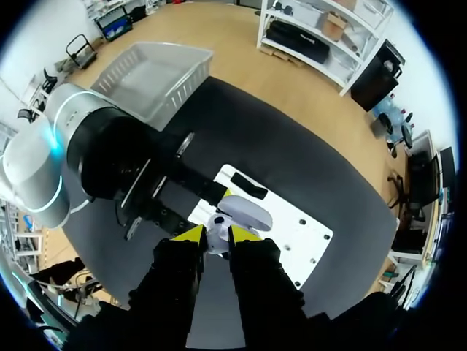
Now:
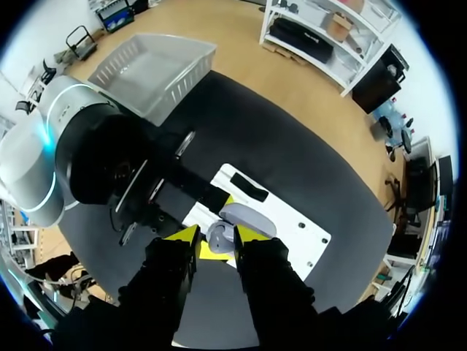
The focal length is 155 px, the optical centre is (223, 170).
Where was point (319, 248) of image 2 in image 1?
[322, 244]
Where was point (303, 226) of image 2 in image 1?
[304, 223]
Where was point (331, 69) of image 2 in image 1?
[328, 68]
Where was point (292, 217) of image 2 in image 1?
[292, 214]
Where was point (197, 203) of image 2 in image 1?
[200, 202]
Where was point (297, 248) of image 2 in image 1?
[298, 245]
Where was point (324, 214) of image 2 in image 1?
[324, 211]
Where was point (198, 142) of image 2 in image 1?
[199, 144]
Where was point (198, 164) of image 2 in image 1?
[199, 163]
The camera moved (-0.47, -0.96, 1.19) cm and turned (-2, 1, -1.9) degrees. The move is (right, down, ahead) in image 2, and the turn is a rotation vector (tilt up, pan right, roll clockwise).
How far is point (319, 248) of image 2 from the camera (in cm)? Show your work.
In image 1: (322, 244)
Lens distortion: too large to triangulate
Depth ~ 26.2 cm
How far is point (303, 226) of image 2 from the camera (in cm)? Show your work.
In image 1: (304, 223)
Lens distortion: too large to triangulate
Depth ~ 26.4 cm
